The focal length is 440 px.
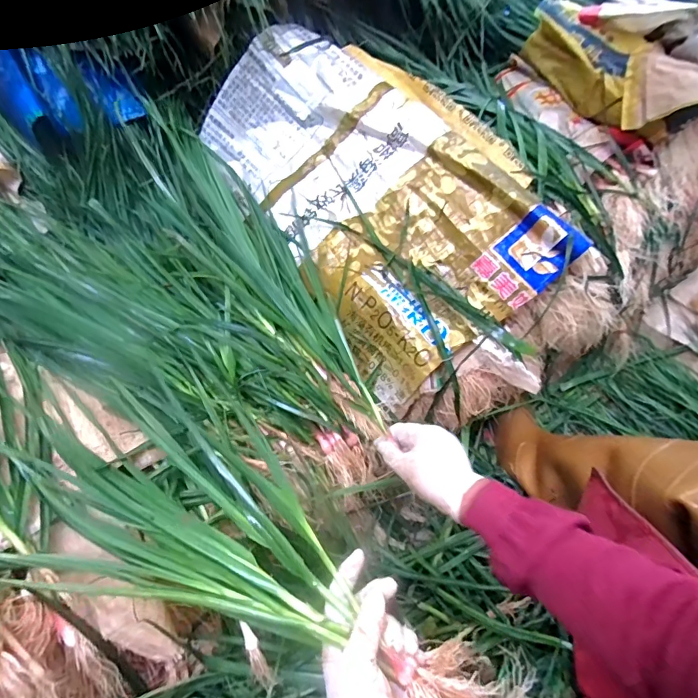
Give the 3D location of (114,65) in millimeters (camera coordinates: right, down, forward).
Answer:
(-340, -411, 632)

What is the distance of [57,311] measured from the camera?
583mm

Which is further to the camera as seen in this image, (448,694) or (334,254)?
(334,254)

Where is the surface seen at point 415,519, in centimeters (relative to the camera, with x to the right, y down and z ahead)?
(10.3, 26.5, 68.0)

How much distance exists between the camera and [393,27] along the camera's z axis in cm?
83.4

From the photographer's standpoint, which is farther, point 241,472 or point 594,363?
point 594,363

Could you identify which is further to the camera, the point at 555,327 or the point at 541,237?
the point at 555,327

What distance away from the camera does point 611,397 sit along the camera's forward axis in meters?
0.870

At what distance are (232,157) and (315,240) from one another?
23.7 centimetres

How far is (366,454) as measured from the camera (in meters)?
0.587

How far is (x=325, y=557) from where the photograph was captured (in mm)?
396

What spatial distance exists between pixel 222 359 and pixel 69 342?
191mm

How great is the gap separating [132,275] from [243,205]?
0.215 m

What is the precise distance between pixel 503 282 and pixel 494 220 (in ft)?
0.310

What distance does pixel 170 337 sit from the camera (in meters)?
0.594

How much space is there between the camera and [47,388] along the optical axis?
523mm

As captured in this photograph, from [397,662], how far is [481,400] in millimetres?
386

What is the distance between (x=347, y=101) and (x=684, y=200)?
613mm

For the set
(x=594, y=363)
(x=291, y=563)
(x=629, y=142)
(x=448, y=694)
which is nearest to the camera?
(x=448, y=694)

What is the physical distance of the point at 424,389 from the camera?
60.9 centimetres

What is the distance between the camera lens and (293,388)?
61.0cm

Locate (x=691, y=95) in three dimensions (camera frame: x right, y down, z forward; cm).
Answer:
(51.8, -38.3, 65.8)

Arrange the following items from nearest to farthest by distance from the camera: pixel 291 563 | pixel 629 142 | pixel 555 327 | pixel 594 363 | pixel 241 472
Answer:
pixel 291 563
pixel 241 472
pixel 555 327
pixel 629 142
pixel 594 363
